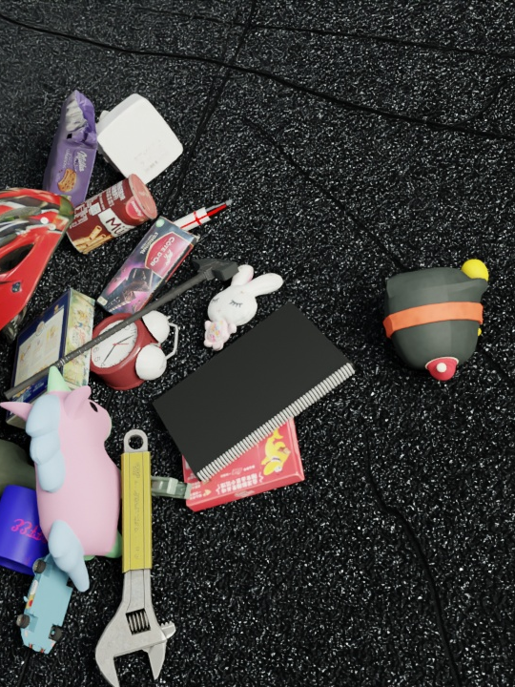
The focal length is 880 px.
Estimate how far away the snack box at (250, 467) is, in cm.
97.1
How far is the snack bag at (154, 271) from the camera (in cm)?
119.2
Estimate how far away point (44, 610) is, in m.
0.974
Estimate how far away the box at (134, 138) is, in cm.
131.8
